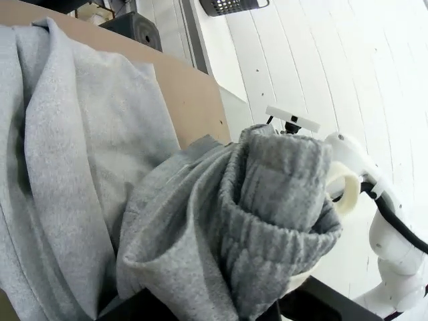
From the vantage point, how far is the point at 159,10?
163.3cm

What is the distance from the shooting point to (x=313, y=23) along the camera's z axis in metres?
1.36

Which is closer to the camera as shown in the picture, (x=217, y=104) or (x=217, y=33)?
(x=217, y=104)

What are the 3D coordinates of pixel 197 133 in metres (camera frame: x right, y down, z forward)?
(-0.034, -0.061, 0.495)

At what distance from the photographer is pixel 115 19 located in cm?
88.1

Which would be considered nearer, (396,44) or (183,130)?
(183,130)

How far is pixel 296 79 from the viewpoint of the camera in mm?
1480

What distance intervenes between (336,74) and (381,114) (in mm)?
429

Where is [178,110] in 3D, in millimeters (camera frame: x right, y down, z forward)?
(-64, -96, 430)

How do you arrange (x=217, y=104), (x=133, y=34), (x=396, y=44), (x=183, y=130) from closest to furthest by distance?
(x=183, y=130) < (x=217, y=104) < (x=133, y=34) < (x=396, y=44)

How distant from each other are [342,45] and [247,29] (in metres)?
0.67

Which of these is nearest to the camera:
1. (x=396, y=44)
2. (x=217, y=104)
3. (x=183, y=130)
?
(x=183, y=130)

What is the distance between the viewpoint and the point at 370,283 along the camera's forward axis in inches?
62.09

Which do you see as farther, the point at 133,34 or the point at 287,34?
the point at 287,34

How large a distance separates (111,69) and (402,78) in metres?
1.86

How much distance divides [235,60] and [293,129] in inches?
39.29

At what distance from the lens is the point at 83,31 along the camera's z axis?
0.22 meters

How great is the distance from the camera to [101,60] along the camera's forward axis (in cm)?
23.2

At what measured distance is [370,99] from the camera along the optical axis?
1384mm

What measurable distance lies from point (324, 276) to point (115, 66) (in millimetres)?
2002

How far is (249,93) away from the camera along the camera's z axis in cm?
156.9

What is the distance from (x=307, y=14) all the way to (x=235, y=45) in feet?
1.87

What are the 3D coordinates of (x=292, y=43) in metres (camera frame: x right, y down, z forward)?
(0.533, -0.809, 1.431)
